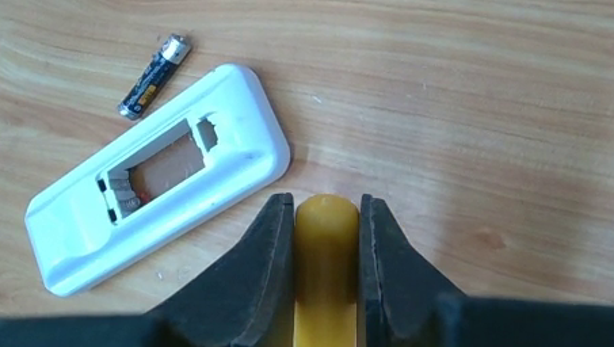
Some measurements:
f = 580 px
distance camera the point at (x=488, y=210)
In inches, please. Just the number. 7.7
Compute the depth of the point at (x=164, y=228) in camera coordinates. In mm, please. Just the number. 233
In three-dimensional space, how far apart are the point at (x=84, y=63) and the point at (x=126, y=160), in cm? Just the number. 6.8
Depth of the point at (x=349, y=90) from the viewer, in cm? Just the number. 21.8
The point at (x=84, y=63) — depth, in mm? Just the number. 277
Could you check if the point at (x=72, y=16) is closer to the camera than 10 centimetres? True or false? false
